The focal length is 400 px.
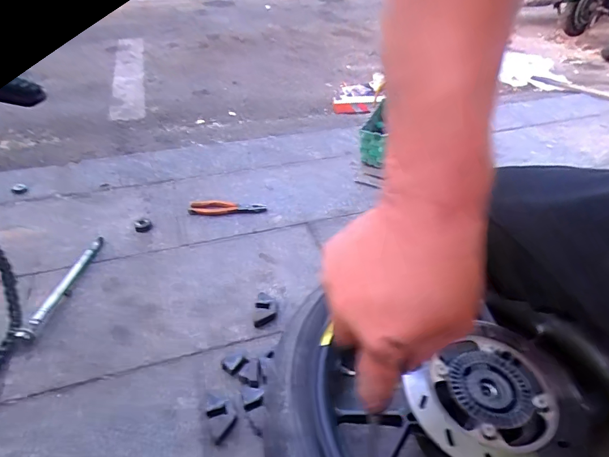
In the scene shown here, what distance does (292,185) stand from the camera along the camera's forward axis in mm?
1152

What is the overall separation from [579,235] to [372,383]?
0.303 meters

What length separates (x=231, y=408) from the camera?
60.4 centimetres

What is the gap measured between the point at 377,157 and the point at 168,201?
62.8 cm

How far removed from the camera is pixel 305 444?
456mm

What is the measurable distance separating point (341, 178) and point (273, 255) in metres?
0.407

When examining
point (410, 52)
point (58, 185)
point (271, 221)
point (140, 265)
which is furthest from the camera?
point (58, 185)

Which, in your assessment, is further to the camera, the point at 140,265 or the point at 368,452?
the point at 140,265

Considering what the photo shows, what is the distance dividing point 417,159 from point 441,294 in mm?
81

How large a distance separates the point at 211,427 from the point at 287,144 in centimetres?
99.0

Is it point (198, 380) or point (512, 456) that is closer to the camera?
point (512, 456)

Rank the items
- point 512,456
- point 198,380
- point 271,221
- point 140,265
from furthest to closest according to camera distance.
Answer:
point 271,221
point 140,265
point 198,380
point 512,456

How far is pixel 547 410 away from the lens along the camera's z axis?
19.20 inches

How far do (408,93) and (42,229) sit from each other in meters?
1.034

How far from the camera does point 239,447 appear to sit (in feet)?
1.888

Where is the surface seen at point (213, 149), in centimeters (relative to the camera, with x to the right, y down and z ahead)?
(-31.2, -27.1, 136.6)

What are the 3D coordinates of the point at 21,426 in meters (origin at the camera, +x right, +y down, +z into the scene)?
(-0.426, 0.297, 0.603)

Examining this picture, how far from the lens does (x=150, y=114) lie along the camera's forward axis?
189.4cm

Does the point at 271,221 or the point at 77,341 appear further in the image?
the point at 271,221

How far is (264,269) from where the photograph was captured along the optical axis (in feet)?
2.877

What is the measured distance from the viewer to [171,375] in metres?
0.670

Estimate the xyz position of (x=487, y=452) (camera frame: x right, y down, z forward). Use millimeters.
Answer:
(208, 255, 451)

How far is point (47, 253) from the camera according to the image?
35.82 inches
